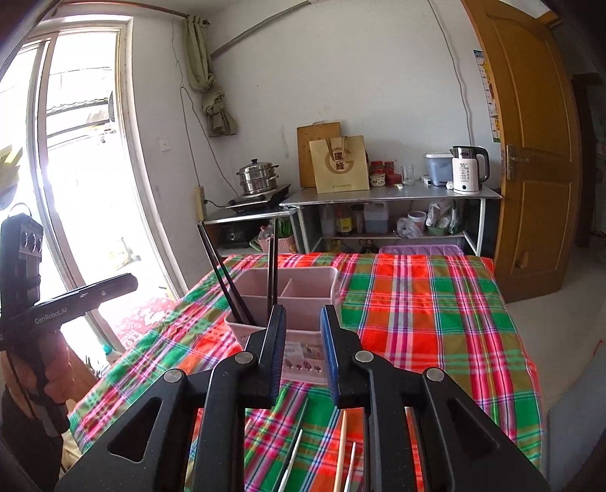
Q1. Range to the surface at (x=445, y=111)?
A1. 106.9cm

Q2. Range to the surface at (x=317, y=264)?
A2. 60.5cm

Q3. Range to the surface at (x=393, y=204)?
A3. 144.3cm

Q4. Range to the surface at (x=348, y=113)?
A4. 131.6cm

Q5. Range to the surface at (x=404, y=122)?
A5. 121.2cm

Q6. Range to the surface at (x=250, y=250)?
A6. 151.8cm

